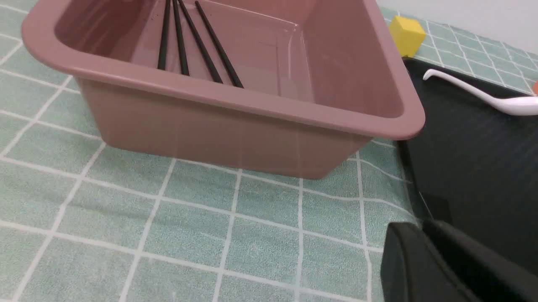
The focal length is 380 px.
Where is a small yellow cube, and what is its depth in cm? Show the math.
Location: (406, 29)
Edge pixels: (399, 16), (416, 51)
Size in the image = √((416 - 399)² + (51 - 16)²) = 39 px
Actual size ≈ 4.8 cm
Depth = focal length · actual size / size in the image = 380 · 4.8 / 39 = 46.8 cm
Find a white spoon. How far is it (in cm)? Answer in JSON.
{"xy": [516, 106], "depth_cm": 44.7}
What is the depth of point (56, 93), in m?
0.277
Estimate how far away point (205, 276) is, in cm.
21.7
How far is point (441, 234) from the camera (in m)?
0.104
